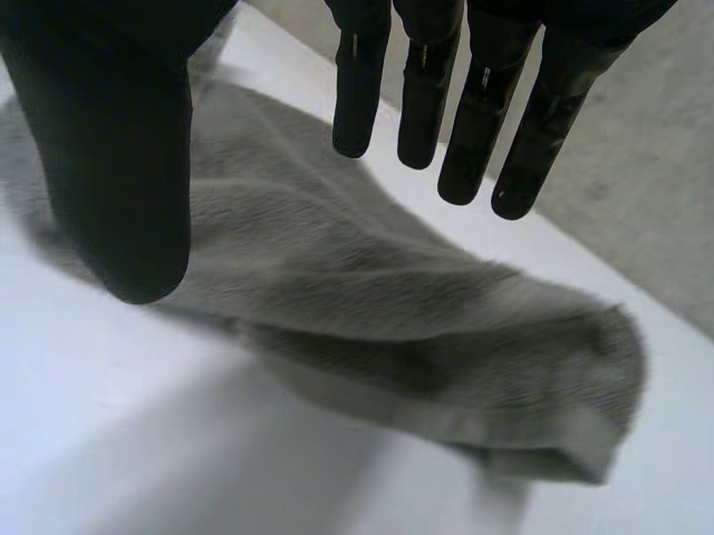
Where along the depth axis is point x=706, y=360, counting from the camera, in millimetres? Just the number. 513
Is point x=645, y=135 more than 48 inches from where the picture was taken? no
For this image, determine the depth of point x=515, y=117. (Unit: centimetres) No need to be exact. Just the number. 65
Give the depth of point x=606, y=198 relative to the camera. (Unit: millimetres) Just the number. 601
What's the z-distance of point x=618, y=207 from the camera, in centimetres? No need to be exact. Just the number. 60
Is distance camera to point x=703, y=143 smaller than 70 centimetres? yes
